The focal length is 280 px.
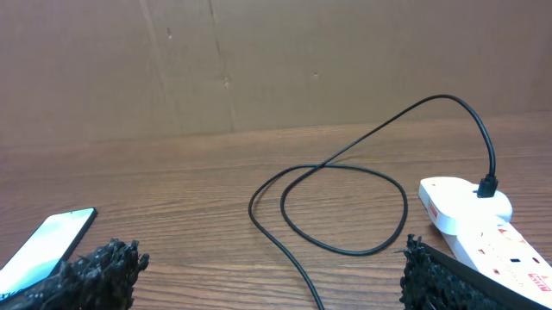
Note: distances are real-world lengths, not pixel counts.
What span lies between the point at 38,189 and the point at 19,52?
0.34 metres

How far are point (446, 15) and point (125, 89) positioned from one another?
0.68 meters

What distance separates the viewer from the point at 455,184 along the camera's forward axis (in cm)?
35.1

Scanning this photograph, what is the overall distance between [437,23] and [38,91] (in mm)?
890

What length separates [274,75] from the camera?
0.59 m

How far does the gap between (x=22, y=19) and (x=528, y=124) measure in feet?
3.42

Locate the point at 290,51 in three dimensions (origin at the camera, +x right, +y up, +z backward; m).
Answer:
(0.033, 0.206, -0.565)

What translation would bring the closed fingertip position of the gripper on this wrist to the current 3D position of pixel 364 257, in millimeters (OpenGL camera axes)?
(100, -79, -211)

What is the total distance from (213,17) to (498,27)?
1.751 feet

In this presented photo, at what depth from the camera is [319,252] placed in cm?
31.9

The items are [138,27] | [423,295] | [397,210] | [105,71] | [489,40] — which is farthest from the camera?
[105,71]

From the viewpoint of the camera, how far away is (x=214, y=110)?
64.2 cm

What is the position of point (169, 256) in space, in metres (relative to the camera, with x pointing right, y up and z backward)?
(-0.128, -0.126, -0.341)

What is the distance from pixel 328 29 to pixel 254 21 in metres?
0.14

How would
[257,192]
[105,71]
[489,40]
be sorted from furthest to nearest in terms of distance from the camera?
[105,71] → [489,40] → [257,192]

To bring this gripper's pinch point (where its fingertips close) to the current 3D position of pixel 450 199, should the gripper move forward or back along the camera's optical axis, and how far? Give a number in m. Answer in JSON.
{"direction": "forward", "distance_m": 0.196}

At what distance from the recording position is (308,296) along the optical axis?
274 millimetres

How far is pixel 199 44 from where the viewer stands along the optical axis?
578mm

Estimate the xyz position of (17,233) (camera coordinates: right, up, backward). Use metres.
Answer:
(-0.384, -0.121, -0.416)

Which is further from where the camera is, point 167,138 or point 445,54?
point 167,138

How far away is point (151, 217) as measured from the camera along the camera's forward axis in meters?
0.41

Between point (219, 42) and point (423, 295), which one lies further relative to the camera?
point (219, 42)

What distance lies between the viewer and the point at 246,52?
57.5 centimetres

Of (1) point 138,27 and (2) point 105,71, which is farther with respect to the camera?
(2) point 105,71

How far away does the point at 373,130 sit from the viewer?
21.11 inches

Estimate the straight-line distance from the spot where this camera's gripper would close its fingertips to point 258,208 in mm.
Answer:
310

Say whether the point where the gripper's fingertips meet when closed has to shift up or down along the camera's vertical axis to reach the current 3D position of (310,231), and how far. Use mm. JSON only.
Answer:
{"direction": "down", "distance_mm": 63}
